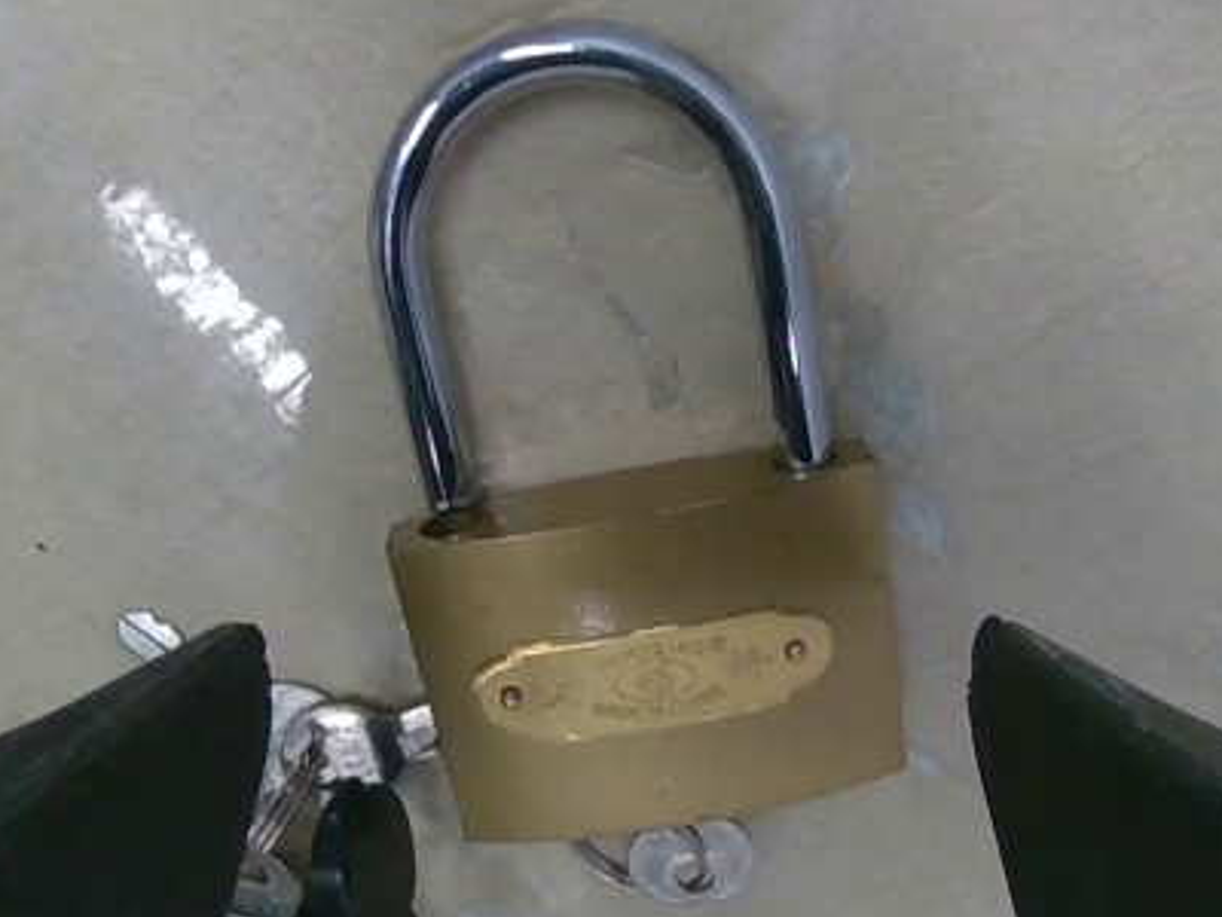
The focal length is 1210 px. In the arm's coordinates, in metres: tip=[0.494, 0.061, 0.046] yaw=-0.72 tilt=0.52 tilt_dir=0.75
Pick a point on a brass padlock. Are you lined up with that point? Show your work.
Brass padlock: at (655, 643)
Where the gripper would land: (613, 601)
Error right in the image ≈ 0.005 m
Error up in the image ≈ -0.006 m
Image right, in the arm's axes = (cos(yaw), sin(yaw)) = (cos(-0.72), sin(-0.72)) = (0.752, -0.659)
Image up, in the arm's axes = (-sin(yaw), cos(yaw)) = (0.659, 0.752)
Move = error right × image right + error up × image up = 0.005 × (0.752, -0.659) + (-0.006) × (0.659, 0.752) = (0.000, -0.008) m
Target = tip + move = (0.494, 0.061) + (0.000, -0.008) = (0.494, 0.053) m
Distance to move = √(0.000² + (-0.008)²) = 0.008 m
Lined up (within 0.02 m)? 0.008 < 0.02, so yes
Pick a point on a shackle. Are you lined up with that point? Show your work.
Shackle: at (588, 53)
Where the gripper would land: (613, 601)
Error right in the image ≈ -0.003 m
Error up in the image ≈ 0.068 m
Image right, in the arm's axes = (cos(yaw), sin(yaw)) = (cos(-0.72), sin(-0.72)) = (0.752, -0.659)
Image up, in the arm's axes = (-sin(yaw), cos(yaw)) = (0.659, 0.752)
Move = error right × image right + error up × image up = -0.003 × (0.752, -0.659) + 0.068 × (0.659, 0.752) = (0.043, 0.053) m
Target = tip + move = (0.494, 0.061) + (0.043, 0.053) = (0.537, 0.114) m
Distance to move = √(0.043² + 0.053²) = 0.068 m
Lined up (within 0.02 m)? 0.068 ≥ 0.02, so no
